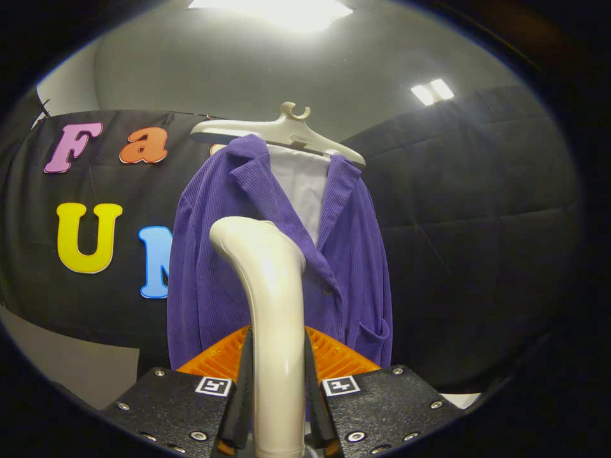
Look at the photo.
Where along the depth axis is the button @ column 327, row 291, counting from the camera? Measure in centimeters.
28.0 cm
From the camera's point of view, is the cream steamer @ column 275, row 318 or the spot at pixel column 245, row 207 farther away?
the spot at pixel column 245, row 207
Work out how far the button @ column 327, row 291 is from the spot at pixel column 273, row 281. Measure in centimeters.
18.4 cm
i need the depth for the patch pocket @ column 372, row 338
Measure in centimeters.
29.6 cm
